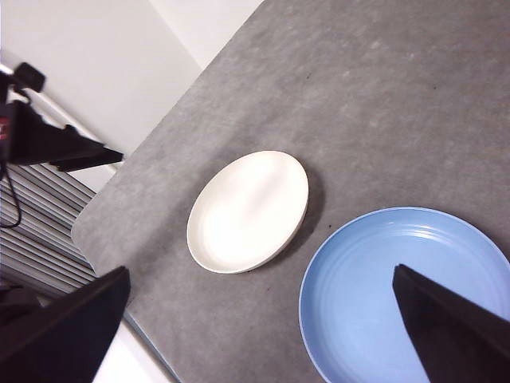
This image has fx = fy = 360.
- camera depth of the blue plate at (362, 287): 37.4 cm
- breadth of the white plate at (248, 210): 19.9 cm
